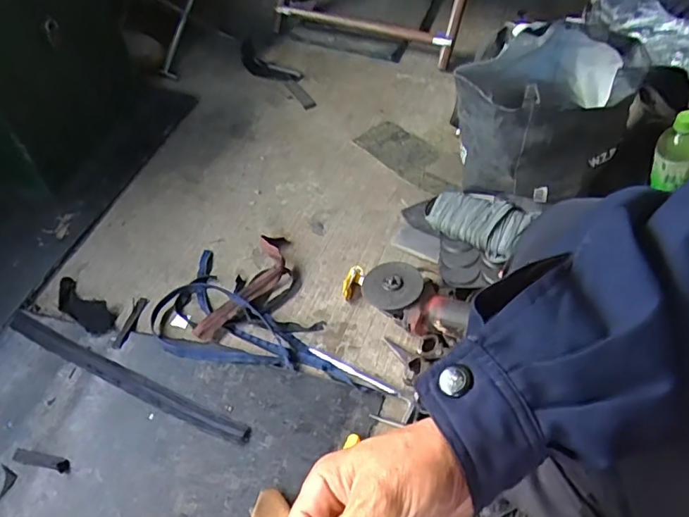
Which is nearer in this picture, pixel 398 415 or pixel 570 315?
pixel 570 315

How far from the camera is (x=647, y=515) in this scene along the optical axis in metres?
0.358

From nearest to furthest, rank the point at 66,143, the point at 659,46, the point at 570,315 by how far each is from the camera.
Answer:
the point at 570,315
the point at 659,46
the point at 66,143

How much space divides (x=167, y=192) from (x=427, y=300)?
50.5 centimetres

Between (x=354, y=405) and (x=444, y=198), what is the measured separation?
0.345m

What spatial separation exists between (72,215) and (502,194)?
71.9cm

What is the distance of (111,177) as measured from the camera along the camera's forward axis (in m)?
0.970

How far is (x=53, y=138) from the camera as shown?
901 mm

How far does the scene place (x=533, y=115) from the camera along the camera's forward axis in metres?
0.637

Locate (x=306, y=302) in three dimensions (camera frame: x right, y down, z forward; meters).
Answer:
(-0.062, 0.071, 0.870)

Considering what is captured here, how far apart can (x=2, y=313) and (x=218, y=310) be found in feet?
1.071

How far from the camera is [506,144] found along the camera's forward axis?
0.704m

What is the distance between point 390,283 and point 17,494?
0.562 metres

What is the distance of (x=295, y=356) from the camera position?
81.9 centimetres

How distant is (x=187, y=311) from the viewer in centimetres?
86.3

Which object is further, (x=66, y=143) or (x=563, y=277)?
(x=66, y=143)

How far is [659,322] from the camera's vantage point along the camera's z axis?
0.277m

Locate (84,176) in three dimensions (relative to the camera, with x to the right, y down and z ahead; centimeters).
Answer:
(-45.8, -14.5, 95.2)

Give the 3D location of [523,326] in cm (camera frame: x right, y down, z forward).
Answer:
(10.0, 3.8, 30.2)

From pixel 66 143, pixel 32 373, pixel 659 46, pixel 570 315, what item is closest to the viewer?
pixel 570 315

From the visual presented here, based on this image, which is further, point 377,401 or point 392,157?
point 392,157

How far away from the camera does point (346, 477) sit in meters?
0.295

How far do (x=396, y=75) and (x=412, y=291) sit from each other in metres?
0.391
